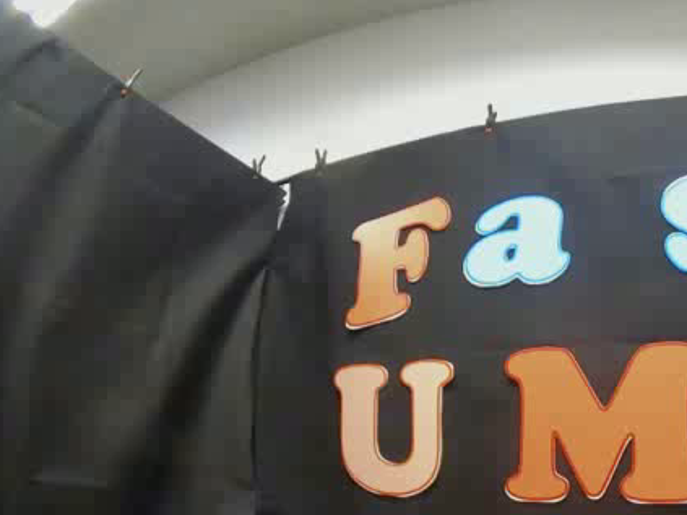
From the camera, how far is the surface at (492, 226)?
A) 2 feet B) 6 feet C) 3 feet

C

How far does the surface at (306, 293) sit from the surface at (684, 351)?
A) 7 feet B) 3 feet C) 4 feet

B

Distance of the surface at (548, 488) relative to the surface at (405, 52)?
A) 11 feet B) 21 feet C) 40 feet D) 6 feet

D

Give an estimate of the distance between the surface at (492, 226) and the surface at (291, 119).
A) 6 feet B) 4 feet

B

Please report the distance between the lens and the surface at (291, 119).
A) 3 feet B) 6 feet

B

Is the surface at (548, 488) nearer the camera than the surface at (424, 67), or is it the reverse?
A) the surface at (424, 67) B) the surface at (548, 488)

B

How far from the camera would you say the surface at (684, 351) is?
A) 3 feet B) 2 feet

B

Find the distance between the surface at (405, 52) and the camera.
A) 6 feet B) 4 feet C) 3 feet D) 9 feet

A

